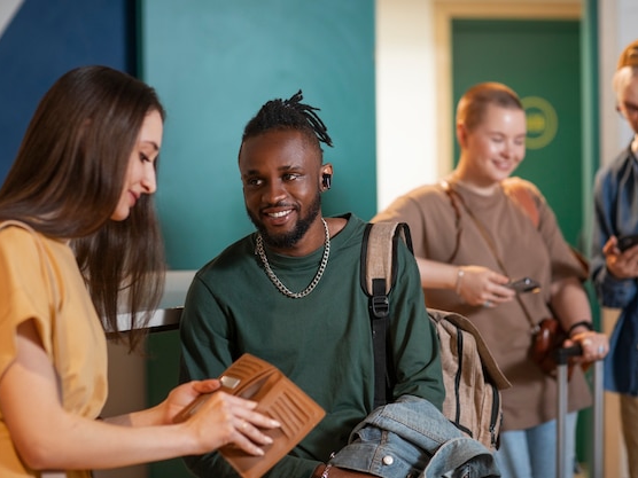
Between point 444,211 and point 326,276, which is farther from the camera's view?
point 444,211

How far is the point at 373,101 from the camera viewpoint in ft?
11.6

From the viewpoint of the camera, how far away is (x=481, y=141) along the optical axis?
10.8 feet

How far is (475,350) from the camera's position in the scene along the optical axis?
2.42 m

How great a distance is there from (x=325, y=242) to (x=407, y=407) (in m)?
0.45

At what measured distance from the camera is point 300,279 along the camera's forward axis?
219cm

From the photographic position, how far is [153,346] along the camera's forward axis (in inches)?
95.4

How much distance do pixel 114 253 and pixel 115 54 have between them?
1727 mm

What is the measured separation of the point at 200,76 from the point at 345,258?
4.60 ft

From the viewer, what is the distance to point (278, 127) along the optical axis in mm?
2170

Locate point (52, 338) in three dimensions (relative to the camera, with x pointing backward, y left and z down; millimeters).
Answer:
(-1517, 436, 163)

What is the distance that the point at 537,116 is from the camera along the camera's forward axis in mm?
5919

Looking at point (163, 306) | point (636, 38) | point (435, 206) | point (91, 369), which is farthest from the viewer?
point (636, 38)

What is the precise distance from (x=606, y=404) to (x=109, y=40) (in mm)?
2913

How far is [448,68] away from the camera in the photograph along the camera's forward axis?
5.63 metres

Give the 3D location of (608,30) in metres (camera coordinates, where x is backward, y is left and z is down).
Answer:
(-4.42, -1.39, -1.00)

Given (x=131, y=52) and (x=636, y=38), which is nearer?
(x=131, y=52)

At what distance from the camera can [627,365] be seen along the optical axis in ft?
11.7

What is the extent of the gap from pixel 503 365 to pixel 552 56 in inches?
127

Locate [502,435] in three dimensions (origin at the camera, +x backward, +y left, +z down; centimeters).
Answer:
(-328, -65, 70)

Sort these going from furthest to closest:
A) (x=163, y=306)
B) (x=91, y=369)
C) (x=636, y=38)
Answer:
(x=636, y=38), (x=163, y=306), (x=91, y=369)

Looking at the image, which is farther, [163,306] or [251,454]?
[163,306]

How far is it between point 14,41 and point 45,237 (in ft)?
6.46
